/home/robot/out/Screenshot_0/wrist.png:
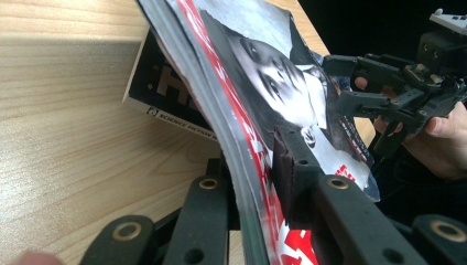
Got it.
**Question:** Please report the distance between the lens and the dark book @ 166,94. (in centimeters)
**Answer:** 12.3cm or so.

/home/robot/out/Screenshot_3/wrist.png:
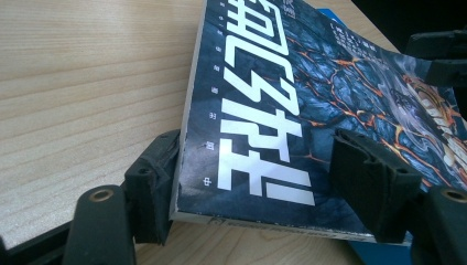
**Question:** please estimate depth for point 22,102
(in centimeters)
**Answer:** 11.3cm, roughly.

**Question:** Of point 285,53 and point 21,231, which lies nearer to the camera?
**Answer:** Going with point 21,231.

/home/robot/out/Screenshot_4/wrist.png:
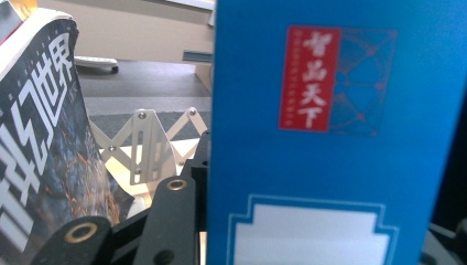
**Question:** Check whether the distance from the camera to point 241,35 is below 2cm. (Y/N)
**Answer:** N

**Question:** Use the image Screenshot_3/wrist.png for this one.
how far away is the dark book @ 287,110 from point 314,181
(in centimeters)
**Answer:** 3.1cm

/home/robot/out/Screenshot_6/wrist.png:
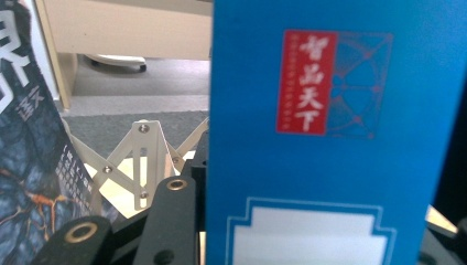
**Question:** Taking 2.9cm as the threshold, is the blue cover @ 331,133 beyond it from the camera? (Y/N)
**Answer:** Y

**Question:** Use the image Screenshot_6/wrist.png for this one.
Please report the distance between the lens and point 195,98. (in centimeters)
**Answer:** 175.1cm or so.

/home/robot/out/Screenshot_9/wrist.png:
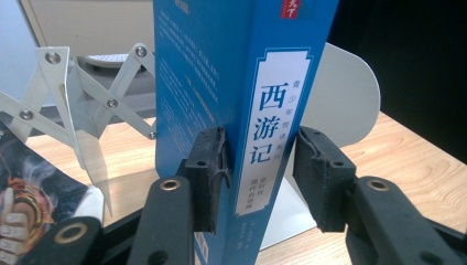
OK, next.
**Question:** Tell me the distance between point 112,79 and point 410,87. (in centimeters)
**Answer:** ~179.4cm

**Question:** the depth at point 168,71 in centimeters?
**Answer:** About 18.5cm.

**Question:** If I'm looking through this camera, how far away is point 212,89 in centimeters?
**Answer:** It's about 11.5cm away.

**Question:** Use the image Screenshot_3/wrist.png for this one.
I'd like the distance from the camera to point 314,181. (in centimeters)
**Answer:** 8.4cm or so.

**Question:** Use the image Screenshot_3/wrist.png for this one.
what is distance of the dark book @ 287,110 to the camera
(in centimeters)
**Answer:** That's 9.9cm.

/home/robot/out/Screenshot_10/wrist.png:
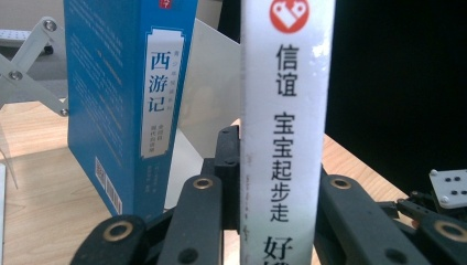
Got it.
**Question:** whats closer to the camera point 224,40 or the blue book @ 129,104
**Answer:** It looks like the blue book @ 129,104 is nearer.

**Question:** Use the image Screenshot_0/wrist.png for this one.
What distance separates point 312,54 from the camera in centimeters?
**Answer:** Point 312,54 sits about 28.4cm away.

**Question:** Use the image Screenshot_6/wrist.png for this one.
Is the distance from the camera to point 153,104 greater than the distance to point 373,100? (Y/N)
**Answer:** Y

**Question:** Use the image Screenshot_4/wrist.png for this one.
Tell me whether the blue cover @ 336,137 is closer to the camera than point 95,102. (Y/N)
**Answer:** Y

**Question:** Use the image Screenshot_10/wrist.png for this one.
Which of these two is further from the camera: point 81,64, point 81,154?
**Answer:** The farther one is point 81,154.

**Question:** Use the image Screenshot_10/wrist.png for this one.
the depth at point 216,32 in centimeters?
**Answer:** Maybe 26.9cm.

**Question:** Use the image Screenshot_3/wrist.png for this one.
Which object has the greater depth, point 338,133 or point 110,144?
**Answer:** The more distant is point 110,144.

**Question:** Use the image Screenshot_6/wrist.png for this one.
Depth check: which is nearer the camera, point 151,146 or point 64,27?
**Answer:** It's point 151,146.

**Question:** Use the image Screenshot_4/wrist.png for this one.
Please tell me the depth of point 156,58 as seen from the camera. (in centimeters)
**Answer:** 146.7cm, roughly.

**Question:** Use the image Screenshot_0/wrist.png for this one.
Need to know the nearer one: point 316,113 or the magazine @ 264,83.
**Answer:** That would be the magazine @ 264,83.

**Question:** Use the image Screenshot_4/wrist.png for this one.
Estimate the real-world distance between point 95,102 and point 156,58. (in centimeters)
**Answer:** Around 50.3cm.

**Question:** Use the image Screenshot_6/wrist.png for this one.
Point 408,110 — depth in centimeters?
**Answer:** It's 4.5cm away.

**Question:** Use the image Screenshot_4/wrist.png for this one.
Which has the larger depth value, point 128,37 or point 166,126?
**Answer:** Point 166,126 is deeper.

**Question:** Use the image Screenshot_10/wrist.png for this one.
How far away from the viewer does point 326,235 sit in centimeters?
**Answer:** Maybe 6.9cm.

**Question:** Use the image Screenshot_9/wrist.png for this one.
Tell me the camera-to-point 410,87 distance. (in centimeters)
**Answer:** Roughly 103.5cm.

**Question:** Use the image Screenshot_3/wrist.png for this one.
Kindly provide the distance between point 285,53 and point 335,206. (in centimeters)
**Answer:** ~9.5cm

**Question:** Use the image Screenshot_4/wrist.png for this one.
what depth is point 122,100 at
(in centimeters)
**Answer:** Somewhere near 162.4cm.

